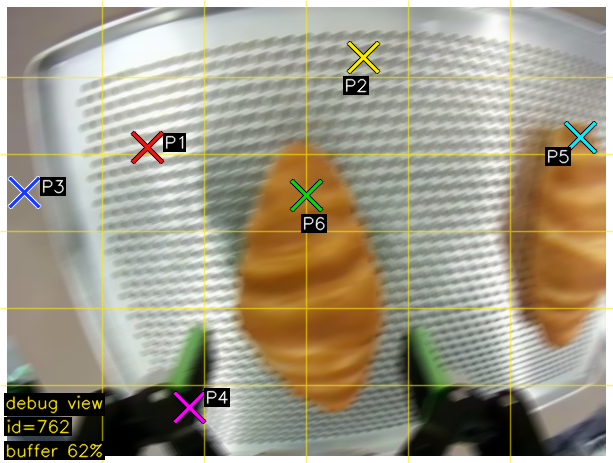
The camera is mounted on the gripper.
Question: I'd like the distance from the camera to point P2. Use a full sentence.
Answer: From the look of it, point P2 is 143 millimeters from the camera.

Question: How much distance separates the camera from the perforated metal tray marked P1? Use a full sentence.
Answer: The z-distance from the camera to the perforated metal tray marked P1 is 152 millimeters.

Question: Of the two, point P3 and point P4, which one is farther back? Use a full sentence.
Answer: Of point P3 and point P4, the more remote from the camera is point P3.

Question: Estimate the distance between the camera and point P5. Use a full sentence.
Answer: Point P5 lies at roughly 134 millimeters from the camera.

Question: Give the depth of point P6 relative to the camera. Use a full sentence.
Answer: The depth at point P6 is 134 millimeters.

